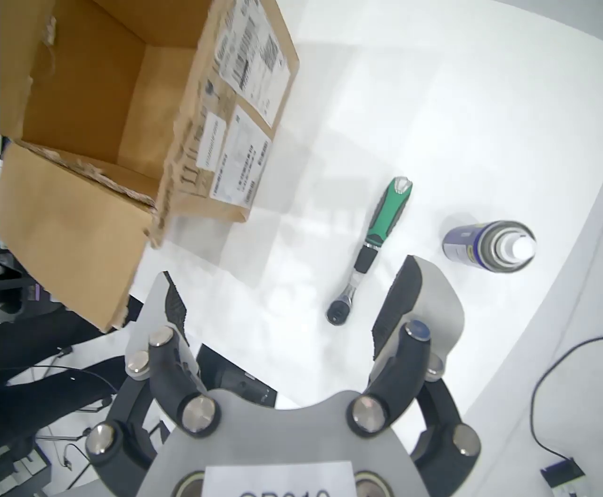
Input: How far does the camera sit from the green-handled ratchet wrench seen at (377, 245), in mm? Reply in plain English.
Output: Estimated at 281 mm.
Input: Estimate how far from the lens the spray can seen at (489, 247) is. (in mm) Reply in plain English.
Output: I'd estimate 183 mm.
Input: What depth does the camera see the point at (83, 240) at, in mm? Reply in plain English.
Output: Somewhere near 204 mm.
Input: What distance separates the point at (68, 409) from the camera, in mm? Reply in plain English.
Output: 626 mm from the camera.
Input: What's the camera-distance offset of the point at (125, 99) beyond the point at (89, 201), in mm? Reply in plain English.
Output: Just about 166 mm.
Input: i need the depth for the point at (93, 99)
(in mm) Reply in plain English.
Output: Maybe 325 mm.
Input: Judge whether the point at (279, 419) lies more than 80 mm away from the camera. True or false?
Output: False
